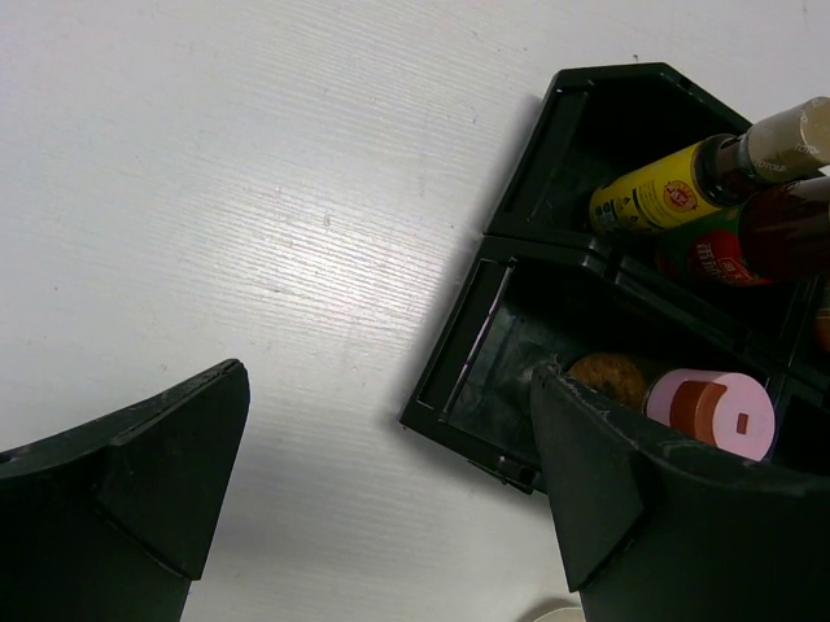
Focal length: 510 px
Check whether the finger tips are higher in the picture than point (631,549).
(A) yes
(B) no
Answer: (A)
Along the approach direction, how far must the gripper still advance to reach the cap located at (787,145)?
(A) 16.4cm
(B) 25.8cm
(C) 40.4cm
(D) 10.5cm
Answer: (D)
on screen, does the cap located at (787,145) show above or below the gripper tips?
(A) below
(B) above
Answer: (B)
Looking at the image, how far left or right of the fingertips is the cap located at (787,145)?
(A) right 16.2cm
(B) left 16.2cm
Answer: (A)
